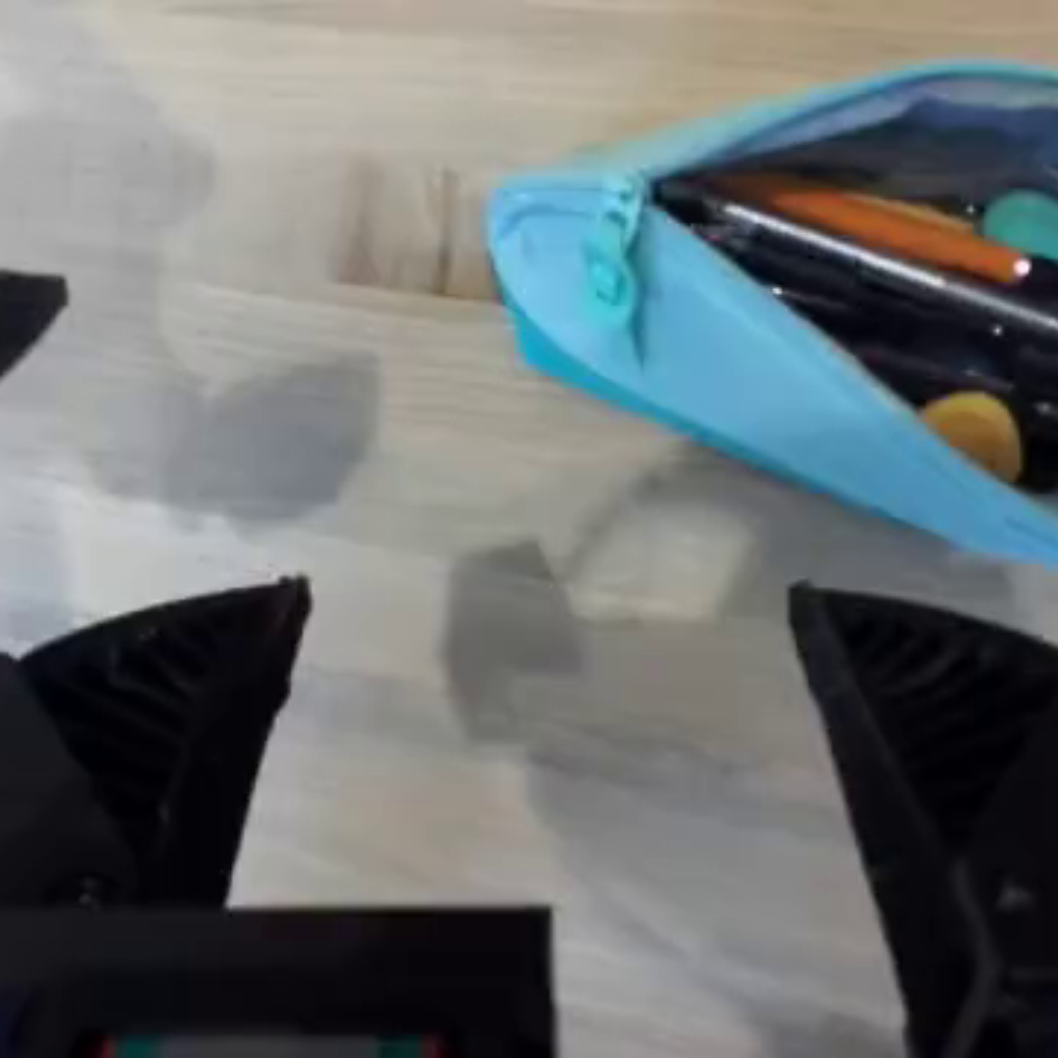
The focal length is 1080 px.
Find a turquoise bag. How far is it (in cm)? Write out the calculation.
Position in the image: (648, 321)
Edges: (850, 499), (952, 65)
Span in the image = sqrt((952 - 850)**2 + (499 - 65)**2) = 446 px
Physical span ~ 11.5 cm
Depth = focal length * physical span / span in the image = 1080 * 11.5 / 446 = 27.8 cm
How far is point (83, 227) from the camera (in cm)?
41.4
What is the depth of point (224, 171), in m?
0.403
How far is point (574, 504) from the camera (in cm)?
37.6
